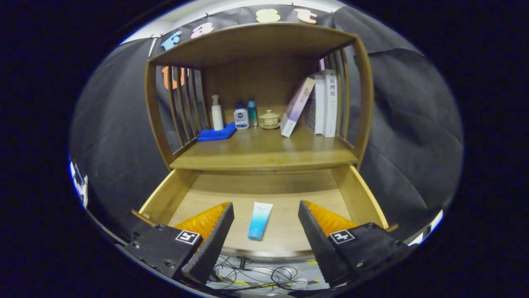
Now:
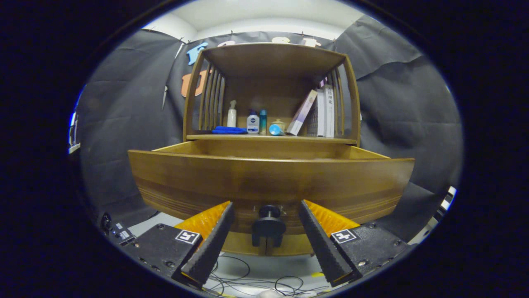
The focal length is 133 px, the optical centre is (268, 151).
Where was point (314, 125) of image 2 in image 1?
[312, 119]
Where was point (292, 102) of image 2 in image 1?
[286, 86]
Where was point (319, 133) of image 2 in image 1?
[317, 131]
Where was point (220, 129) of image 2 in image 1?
[205, 136]
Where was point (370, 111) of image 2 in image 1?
[380, 92]
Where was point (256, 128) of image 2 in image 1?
[245, 123]
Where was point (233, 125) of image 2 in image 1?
[219, 123]
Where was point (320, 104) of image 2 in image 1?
[320, 95]
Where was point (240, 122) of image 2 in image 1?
[227, 116]
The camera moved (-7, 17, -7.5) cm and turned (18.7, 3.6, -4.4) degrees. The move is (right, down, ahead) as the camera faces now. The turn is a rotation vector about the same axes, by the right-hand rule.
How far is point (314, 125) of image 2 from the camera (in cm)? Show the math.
In image 1: (312, 119)
Lens distortion: too large to triangulate
Depth ≈ 56.2 cm
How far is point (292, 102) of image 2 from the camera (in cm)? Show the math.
In image 1: (286, 86)
Lens distortion: too large to triangulate
Depth ≈ 66.3 cm
